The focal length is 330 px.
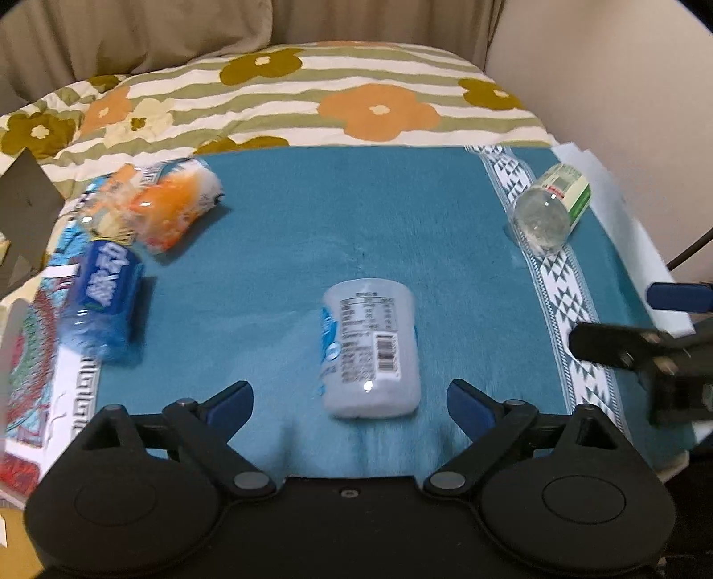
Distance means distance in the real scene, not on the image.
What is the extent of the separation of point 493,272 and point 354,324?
0.521 feet

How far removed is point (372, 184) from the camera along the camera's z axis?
1.039 ft

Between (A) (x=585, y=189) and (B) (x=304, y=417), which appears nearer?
(B) (x=304, y=417)

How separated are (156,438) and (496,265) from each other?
28.2cm

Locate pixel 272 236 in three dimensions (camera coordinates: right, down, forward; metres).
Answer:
(-0.068, -0.064, 0.282)

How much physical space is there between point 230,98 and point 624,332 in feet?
3.11

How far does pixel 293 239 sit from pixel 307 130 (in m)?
0.49

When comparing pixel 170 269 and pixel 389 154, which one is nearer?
pixel 170 269

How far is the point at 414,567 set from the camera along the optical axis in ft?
0.13

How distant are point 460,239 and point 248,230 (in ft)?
0.63

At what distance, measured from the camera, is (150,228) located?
232 mm

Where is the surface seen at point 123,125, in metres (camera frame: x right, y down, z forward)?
(-0.665, -0.539, 0.694)

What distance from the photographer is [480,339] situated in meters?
0.24

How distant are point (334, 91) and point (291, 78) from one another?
0.479 ft

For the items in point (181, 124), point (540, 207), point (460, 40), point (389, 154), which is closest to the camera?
point (540, 207)

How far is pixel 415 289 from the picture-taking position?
10.32 inches

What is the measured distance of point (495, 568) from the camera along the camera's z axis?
37 millimetres

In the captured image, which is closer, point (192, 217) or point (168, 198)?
point (168, 198)

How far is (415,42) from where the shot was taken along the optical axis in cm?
102.4

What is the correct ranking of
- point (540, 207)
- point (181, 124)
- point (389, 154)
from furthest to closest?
1. point (181, 124)
2. point (389, 154)
3. point (540, 207)

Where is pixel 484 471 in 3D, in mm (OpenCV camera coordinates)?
(29, 35, 62)

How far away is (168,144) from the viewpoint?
2.116ft

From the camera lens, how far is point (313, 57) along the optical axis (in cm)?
79.0
